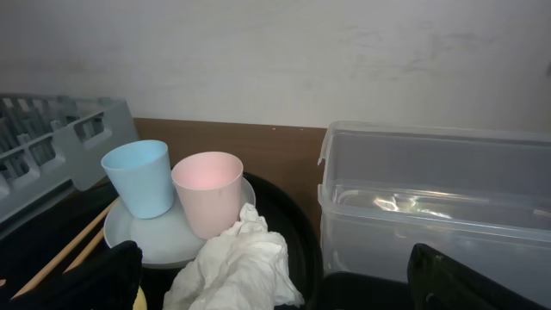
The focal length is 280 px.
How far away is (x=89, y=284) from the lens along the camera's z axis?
0.229ft

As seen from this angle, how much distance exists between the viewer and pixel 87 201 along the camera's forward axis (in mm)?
393

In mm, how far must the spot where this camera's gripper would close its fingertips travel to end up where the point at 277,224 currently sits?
261

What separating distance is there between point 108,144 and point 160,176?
0.692 ft

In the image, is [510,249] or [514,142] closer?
[510,249]

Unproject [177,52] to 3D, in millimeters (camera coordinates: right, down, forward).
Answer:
(-210, -225, 614)

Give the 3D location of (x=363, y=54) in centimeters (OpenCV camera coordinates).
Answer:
(17.4, -19.1, 53.5)

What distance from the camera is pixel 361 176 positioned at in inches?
15.63

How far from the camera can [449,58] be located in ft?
1.661

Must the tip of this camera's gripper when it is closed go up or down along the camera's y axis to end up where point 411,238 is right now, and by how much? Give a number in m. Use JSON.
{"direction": "down", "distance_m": 0.032}

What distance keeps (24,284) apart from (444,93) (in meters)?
0.688

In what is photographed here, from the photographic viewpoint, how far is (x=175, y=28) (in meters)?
0.590

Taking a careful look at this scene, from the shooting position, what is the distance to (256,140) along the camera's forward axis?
1.895 feet

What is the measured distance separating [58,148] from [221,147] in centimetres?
26.0

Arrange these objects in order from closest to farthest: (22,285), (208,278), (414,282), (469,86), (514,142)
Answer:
(414,282)
(208,278)
(22,285)
(514,142)
(469,86)

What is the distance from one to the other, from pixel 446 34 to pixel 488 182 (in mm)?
280

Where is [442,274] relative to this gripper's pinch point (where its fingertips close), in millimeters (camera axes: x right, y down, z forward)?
(47, -2, -19)

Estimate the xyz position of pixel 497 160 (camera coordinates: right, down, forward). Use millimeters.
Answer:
(283, 8, 349)

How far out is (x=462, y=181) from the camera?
0.371m

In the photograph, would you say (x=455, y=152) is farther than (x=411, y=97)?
No

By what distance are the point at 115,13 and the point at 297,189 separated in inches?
21.73

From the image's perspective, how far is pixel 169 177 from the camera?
1.149ft

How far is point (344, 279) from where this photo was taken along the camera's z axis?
236 mm

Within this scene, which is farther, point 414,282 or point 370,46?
point 370,46

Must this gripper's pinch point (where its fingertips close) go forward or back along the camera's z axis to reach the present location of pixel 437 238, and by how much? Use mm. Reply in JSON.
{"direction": "forward", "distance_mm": 122}

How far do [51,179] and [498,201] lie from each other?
60.9 cm

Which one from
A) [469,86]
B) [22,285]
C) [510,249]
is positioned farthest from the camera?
[469,86]
